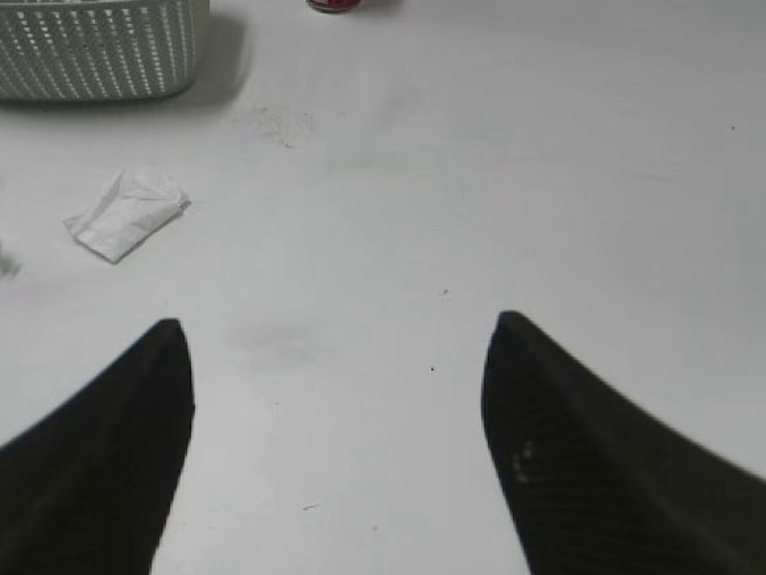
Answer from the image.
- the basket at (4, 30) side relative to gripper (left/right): Left.
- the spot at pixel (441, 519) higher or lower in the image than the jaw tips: Lower.
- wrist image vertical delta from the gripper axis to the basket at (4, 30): Up: 1.9 cm.
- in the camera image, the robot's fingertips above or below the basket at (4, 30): Below.
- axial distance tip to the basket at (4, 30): 34.4 cm.
